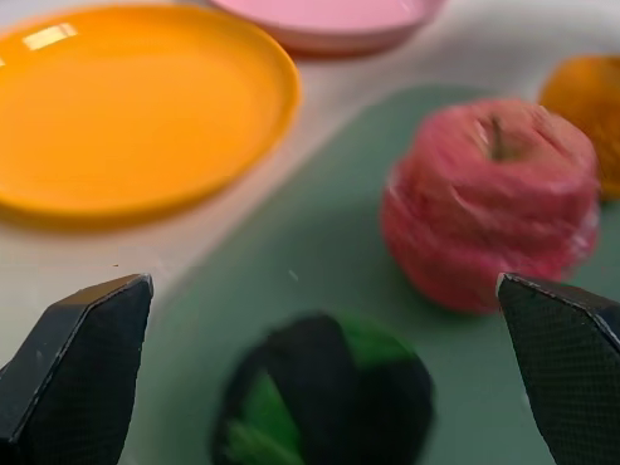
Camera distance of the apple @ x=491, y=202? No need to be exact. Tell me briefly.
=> Around 0.16 m.
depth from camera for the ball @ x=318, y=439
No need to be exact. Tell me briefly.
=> Somewhere near 0.11 m.
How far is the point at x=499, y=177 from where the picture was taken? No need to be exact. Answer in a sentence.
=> It's roughly 0.16 m from the lens.
